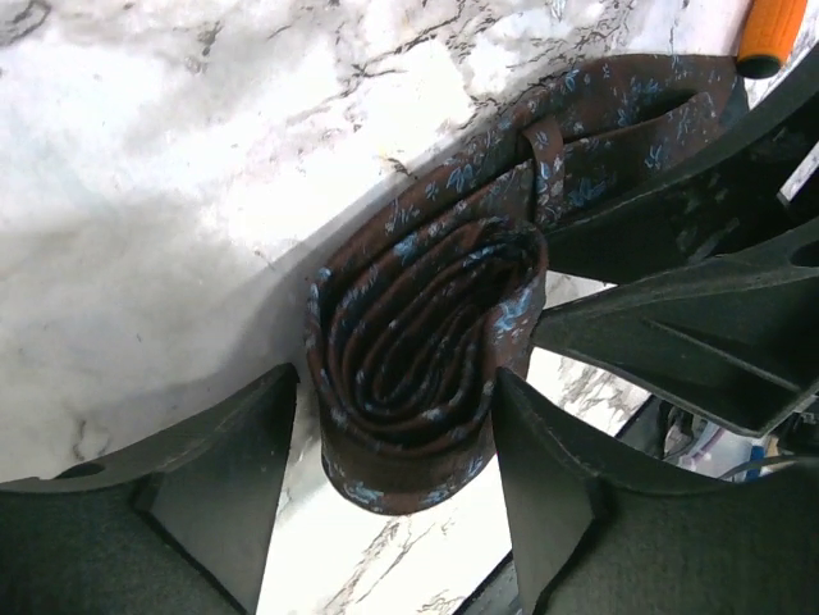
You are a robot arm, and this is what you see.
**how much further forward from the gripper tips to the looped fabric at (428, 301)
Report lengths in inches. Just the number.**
0.8

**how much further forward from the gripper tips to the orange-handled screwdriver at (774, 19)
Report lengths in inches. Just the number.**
8.9

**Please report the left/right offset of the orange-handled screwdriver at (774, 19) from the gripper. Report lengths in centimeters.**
right by 21.1

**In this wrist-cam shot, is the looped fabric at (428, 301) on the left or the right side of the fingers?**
right

